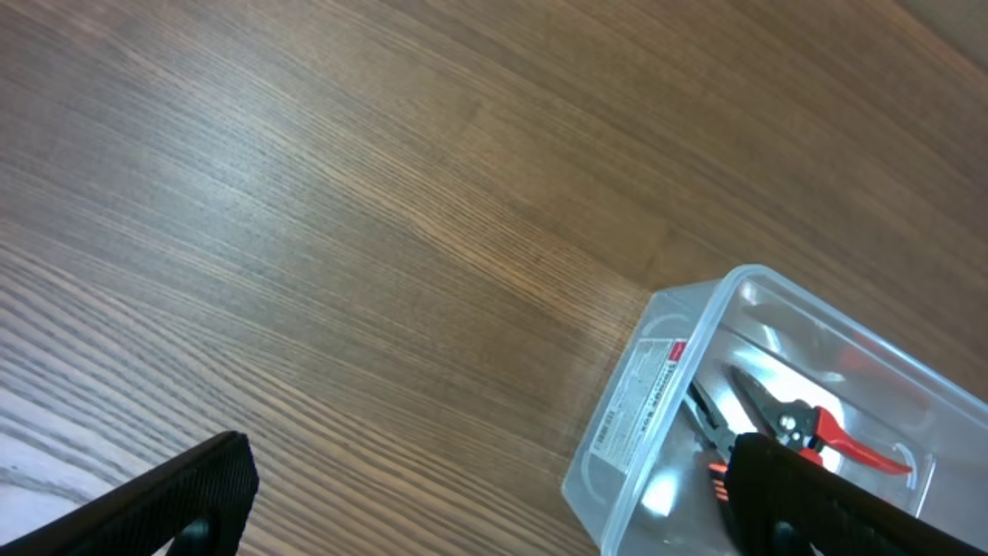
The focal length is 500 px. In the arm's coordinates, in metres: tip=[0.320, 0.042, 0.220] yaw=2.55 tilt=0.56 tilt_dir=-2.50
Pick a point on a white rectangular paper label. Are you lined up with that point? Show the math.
White rectangular paper label: pixel (656, 354)
Where the gripper would land: (416, 357)
Gap right in the image ≈ 0.137 m
Gap up in the image ≈ 0.005 m
Image right, in the arm's axes = (cos(yaw), sin(yaw)) = (cos(2.55), sin(2.55)) = (-0.830, 0.558)
Image up, in the arm's axes = (-sin(yaw), cos(yaw)) = (-0.558, -0.830)
Move = gap right × image right + gap up × image up = 0.137 × (-0.830, 0.558) + 0.005 × (-0.558, -0.830) = (-0.117, 0.072) m
Goal = tip + move = (0.320, 0.042) + (-0.117, 0.072) = (0.203, 0.114) m
Distance to move = √((-0.117)² + 0.072²) = 0.137 m
Lined up (within 0.02 m)? 0.137 ≥ 0.02, so no
